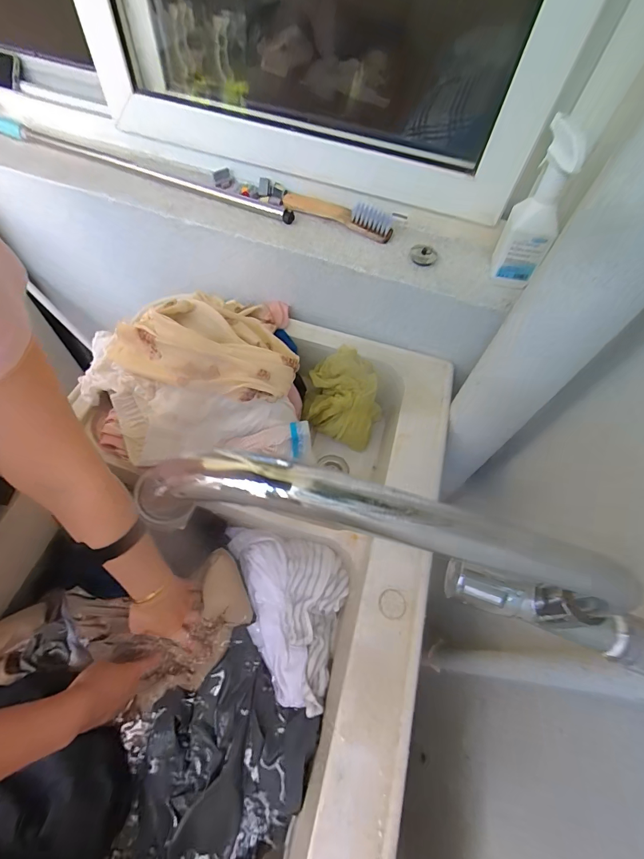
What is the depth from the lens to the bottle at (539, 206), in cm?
50.9
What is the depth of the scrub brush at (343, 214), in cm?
63.3
